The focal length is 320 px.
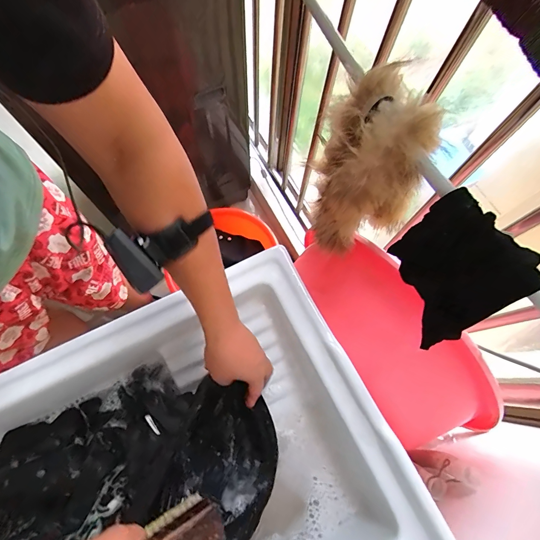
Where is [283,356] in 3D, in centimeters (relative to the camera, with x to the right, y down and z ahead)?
(2.3, 14.6, 53.8)

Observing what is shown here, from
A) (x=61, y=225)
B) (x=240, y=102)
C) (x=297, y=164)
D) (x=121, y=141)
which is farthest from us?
(x=297, y=164)

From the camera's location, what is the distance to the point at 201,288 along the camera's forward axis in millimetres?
357

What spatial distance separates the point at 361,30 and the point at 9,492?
1003 millimetres

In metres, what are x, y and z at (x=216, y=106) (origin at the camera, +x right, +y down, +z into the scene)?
(-0.202, -0.621, 1.213)

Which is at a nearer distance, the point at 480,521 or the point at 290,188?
the point at 480,521

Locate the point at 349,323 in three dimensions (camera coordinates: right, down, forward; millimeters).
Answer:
(143, 95, 571)

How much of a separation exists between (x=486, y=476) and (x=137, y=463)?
69.2 cm

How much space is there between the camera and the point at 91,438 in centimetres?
50.5

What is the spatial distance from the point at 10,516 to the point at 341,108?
2.457ft

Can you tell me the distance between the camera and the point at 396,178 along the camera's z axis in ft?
1.343

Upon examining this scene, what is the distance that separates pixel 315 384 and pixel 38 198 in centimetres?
53.6

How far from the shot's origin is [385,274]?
532 mm

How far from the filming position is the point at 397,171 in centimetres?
39.0

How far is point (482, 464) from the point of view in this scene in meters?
0.675

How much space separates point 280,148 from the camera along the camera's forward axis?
118.1cm

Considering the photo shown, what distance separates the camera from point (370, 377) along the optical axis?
53.6cm

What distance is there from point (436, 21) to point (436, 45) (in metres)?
0.055

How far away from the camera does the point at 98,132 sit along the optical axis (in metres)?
0.295

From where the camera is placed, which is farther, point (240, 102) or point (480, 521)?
point (240, 102)

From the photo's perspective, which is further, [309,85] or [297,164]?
[297,164]

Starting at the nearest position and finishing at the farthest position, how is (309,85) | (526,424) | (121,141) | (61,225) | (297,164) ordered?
1. (121,141)
2. (61,225)
3. (526,424)
4. (309,85)
5. (297,164)

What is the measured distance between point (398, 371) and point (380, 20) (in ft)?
1.990
